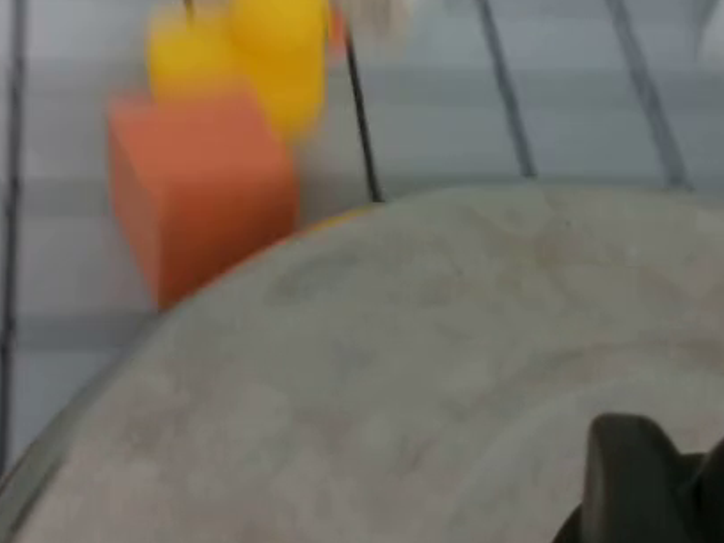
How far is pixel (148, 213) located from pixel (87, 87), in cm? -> 7.9
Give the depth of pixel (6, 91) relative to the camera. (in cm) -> 31.7
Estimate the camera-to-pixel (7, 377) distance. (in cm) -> 26.7
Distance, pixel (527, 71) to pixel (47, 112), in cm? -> 15.6
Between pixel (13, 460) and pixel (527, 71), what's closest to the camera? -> pixel (13, 460)
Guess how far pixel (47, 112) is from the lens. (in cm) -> 31.5
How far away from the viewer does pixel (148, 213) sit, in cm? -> 26.3
